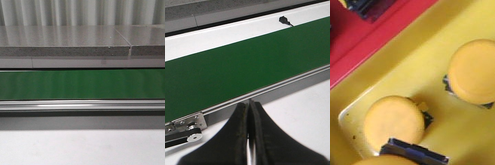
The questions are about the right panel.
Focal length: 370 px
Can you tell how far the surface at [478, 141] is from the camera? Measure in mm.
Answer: Looks like 294 mm.
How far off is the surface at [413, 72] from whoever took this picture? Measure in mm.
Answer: Estimated at 305 mm.
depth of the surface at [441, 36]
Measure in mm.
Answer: The surface at [441, 36] sits about 307 mm away.
